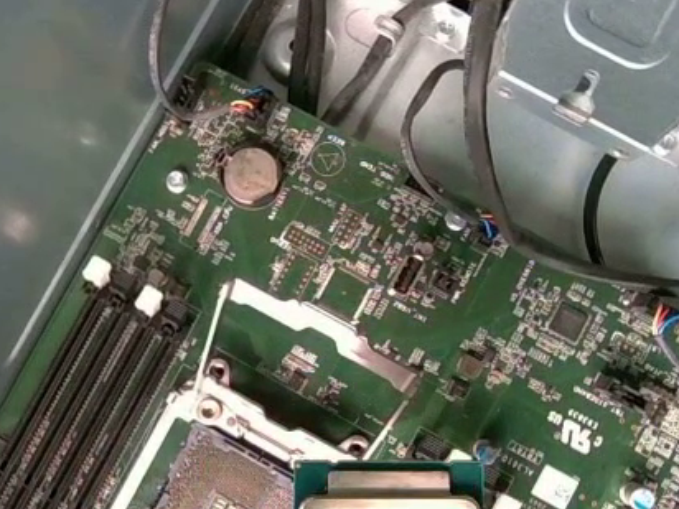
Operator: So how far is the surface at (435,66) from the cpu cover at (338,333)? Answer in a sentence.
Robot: The distance from the surface at (435,66) to the cpu cover at (338,333) is 10.9 cm.
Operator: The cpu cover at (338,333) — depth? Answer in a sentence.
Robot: The cpu cover at (338,333) lies at roughly 22.9 cm from the camera.
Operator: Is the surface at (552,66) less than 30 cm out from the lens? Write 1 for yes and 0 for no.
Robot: 1
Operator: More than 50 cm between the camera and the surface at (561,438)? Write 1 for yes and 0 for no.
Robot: 0
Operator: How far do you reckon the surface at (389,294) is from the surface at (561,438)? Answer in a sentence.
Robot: The surface at (561,438) lies at a distance from the surface at (389,294) of about 7.8 cm.
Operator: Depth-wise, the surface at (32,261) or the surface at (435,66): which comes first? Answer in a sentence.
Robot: From the camera's viewpoint, the closer of the surface at (32,261) and the surface at (435,66) is the surface at (32,261).
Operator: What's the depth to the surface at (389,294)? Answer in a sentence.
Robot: Relative to the camera, the surface at (389,294) sits at a depth of 23.0 cm.
